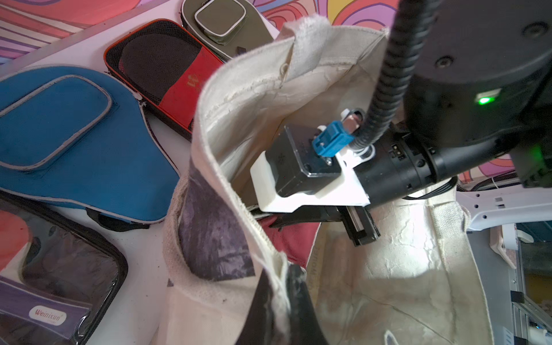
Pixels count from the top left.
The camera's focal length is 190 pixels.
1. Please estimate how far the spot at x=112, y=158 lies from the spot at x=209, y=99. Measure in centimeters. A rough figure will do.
29
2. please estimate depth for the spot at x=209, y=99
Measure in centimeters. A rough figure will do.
9
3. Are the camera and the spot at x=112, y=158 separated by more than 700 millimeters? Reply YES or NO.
NO.
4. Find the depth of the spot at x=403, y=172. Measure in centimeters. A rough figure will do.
14
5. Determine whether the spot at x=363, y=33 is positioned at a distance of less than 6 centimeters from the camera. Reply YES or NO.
NO.
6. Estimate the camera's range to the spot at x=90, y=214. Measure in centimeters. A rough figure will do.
27
